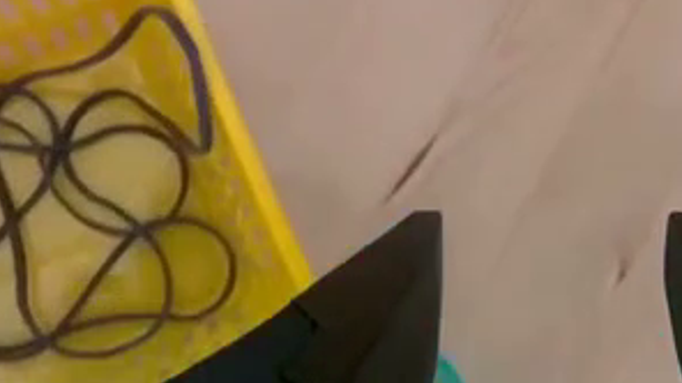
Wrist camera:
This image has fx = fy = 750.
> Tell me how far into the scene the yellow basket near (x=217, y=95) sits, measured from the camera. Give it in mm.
192 mm
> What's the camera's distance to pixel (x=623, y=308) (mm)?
267 mm
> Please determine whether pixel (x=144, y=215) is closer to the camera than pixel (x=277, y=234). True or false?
false
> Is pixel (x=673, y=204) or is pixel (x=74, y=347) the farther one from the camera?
pixel (x=673, y=204)
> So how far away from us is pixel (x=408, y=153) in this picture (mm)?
257 mm
